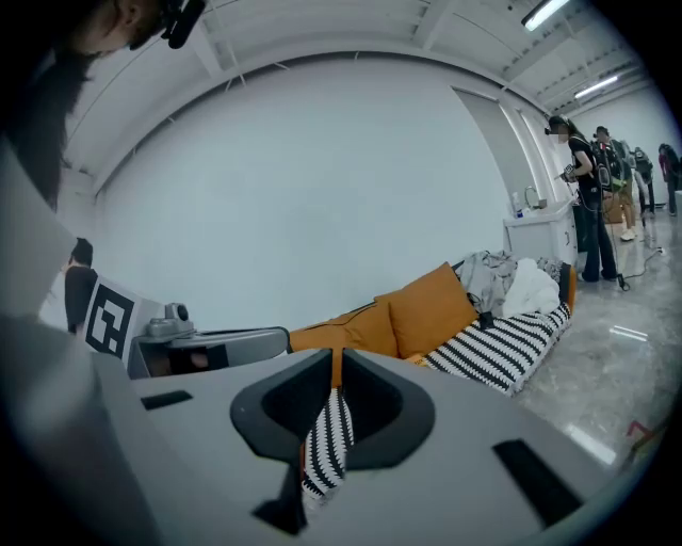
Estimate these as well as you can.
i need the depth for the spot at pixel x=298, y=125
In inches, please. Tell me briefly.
31.6 in from the camera.
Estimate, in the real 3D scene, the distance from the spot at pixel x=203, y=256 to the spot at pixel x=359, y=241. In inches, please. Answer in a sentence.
They're about 36.8 in apart.
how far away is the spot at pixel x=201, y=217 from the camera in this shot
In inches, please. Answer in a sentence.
The depth is 30.2 in.
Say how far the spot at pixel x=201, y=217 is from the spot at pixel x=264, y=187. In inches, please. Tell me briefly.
roughly 17.2 in
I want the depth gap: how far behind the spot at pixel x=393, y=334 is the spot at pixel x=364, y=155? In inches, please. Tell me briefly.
5.0 in farther.
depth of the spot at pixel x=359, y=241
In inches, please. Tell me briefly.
Looks like 34.8 in.
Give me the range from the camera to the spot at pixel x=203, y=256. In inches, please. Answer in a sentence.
I'd estimate 30.9 in.
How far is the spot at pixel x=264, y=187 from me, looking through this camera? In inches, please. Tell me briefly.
31.7 in, roughly.
